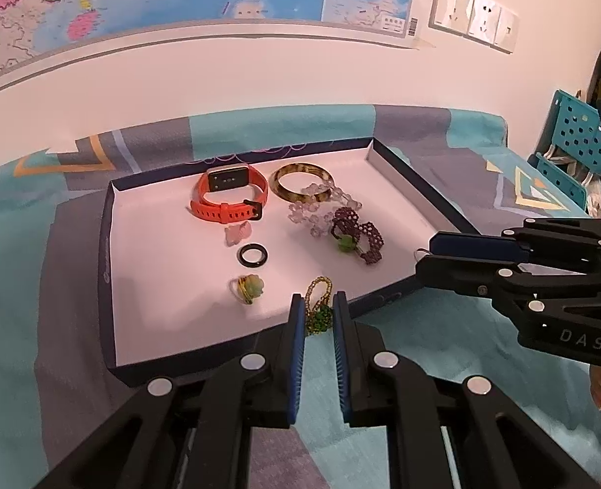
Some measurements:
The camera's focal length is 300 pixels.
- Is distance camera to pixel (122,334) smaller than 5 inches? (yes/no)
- No.
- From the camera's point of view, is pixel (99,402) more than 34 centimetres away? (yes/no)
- No.
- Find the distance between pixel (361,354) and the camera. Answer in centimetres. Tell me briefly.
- The distance between the lens and pixel (361,354) is 8.6 centimetres.
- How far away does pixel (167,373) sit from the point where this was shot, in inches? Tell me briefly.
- Seen from the camera, pixel (167,373) lies at a depth of 6.2 inches.
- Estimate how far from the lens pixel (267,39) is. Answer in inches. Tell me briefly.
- The camera sees pixel (267,39) at a depth of 11.4 inches.
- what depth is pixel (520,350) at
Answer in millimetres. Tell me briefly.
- The distance between the lens and pixel (520,350) is 189 millimetres.
